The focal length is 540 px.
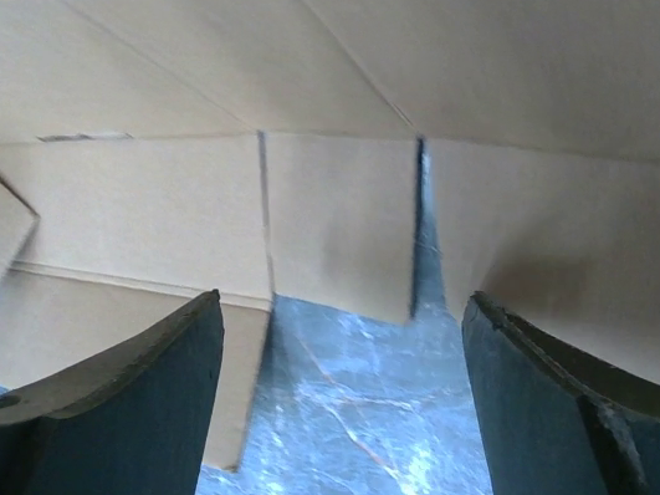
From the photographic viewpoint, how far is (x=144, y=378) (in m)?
0.091

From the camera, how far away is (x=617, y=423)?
0.064 meters

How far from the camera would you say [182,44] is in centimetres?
12.3

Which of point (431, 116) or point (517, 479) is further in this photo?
point (431, 116)

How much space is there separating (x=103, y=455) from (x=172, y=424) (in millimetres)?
29

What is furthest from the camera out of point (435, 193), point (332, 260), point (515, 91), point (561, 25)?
point (332, 260)

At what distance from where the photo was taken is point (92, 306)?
0.256 meters

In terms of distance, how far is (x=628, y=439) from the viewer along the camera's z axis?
61 millimetres

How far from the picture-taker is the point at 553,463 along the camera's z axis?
83 mm

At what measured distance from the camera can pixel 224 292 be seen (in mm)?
209

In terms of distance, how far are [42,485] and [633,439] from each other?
0.067 m

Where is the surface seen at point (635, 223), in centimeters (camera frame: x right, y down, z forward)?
(7.5, -0.6, 12.9)

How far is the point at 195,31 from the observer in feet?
0.379

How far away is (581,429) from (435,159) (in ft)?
0.308

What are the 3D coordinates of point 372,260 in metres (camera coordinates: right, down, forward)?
(0.014, 0.004, 0.172)

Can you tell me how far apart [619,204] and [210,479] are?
0.204 metres

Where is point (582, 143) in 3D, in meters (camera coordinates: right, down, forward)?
(0.060, -0.025, 0.126)

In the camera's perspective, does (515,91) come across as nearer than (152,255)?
Yes

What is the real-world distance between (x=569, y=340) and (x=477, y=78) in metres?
0.078

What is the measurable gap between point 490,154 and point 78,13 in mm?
105

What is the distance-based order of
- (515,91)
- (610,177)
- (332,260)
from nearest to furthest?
(515,91) → (610,177) → (332,260)

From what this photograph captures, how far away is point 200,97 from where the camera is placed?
155 mm
